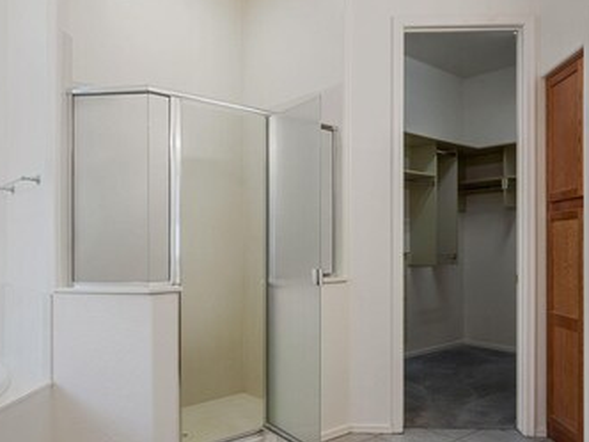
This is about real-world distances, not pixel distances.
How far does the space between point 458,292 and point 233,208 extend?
3350 mm

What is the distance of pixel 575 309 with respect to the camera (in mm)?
2479

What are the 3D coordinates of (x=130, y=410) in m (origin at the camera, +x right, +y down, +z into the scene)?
(-0.75, 0.87, 2.06)

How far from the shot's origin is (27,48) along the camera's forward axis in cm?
242

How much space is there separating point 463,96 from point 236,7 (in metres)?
2.88

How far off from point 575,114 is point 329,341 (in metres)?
1.81

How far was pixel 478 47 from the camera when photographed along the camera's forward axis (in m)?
4.49

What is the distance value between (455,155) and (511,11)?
7.88 ft

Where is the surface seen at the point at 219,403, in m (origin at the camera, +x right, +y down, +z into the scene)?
(-0.51, 1.24, 3.06)

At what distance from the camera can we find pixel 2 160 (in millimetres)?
2549

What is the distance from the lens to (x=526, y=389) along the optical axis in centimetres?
279

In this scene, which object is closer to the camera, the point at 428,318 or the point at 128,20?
the point at 128,20

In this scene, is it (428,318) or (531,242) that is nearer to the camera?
(531,242)

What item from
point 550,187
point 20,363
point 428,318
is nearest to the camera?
point 20,363

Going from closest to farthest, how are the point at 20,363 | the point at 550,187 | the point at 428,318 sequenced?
the point at 20,363, the point at 550,187, the point at 428,318

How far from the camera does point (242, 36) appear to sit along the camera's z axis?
3.72 meters

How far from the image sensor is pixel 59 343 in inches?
83.0

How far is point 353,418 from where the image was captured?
9.26 ft

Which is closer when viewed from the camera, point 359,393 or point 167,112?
point 167,112

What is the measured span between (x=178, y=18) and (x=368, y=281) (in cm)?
224

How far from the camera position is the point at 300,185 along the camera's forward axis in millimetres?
2559

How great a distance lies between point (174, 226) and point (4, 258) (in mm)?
992

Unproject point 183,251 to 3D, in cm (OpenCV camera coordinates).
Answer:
(-69, 20, 290)
